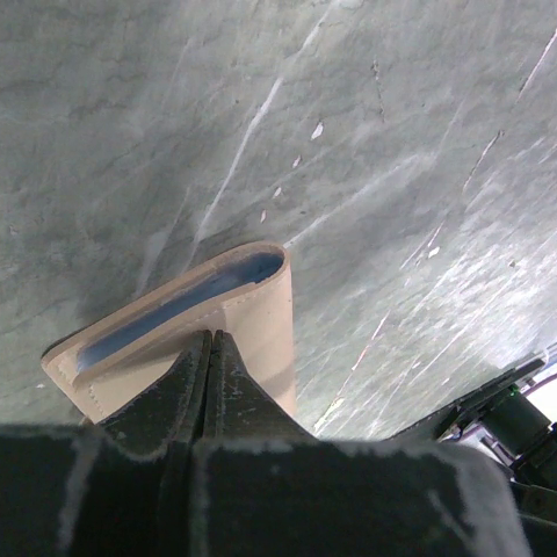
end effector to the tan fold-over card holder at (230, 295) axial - 0.8 centimetres.
